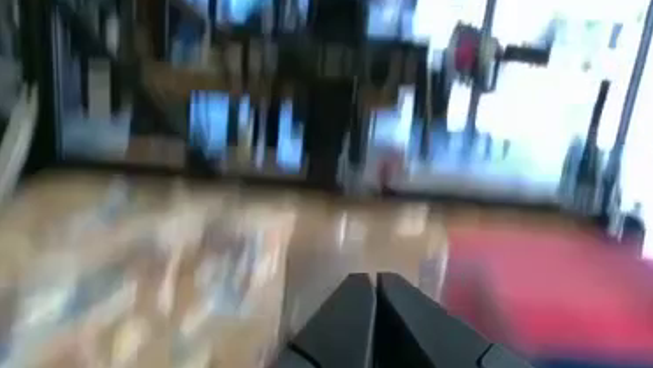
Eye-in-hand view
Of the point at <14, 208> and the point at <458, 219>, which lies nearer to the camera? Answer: Going with the point at <14, 208>.
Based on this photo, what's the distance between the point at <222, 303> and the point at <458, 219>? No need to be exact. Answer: 378 millimetres
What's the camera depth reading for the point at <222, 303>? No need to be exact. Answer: 468 millimetres or so.
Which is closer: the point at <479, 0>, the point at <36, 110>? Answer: I'd say the point at <36, 110>.
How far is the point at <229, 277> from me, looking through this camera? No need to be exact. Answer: 511 millimetres from the camera.
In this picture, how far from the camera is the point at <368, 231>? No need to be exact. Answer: The camera is 673 millimetres from the point at <368, 231>.
